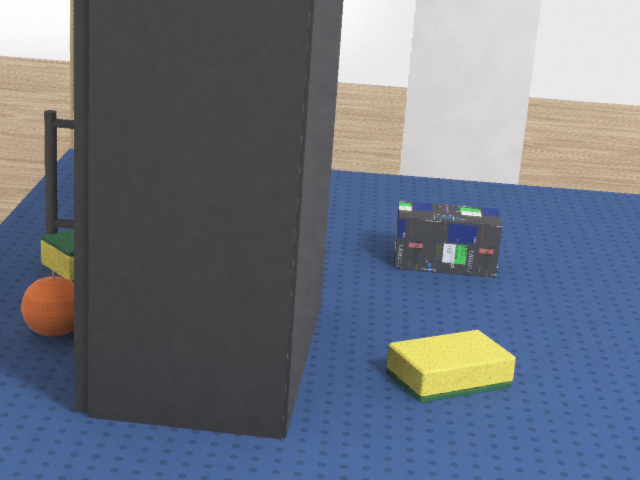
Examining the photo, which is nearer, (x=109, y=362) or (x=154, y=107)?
(x=154, y=107)

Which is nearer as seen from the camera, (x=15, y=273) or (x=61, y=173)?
(x=15, y=273)

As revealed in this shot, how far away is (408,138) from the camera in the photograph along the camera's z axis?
133.69 inches

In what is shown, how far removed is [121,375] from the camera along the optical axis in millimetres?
1131

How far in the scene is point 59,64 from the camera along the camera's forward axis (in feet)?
19.293

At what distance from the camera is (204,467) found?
1.080 meters

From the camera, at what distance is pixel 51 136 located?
1089mm

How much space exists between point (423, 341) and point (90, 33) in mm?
484

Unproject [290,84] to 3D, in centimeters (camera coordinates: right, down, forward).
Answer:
(-2.5, -13.0, 102.2)

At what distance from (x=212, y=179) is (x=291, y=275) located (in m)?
0.110

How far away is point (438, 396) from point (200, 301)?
28.2cm

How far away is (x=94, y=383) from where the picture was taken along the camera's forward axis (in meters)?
1.137

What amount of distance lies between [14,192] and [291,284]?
10.274ft

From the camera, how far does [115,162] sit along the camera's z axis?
1061 millimetres

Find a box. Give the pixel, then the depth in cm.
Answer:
[447, 239], 154.9 cm

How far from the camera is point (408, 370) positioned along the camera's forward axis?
1.237 meters

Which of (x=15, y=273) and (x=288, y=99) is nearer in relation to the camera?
(x=288, y=99)

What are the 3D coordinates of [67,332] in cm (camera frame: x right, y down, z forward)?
(-27.0, 9.9, 130.1)
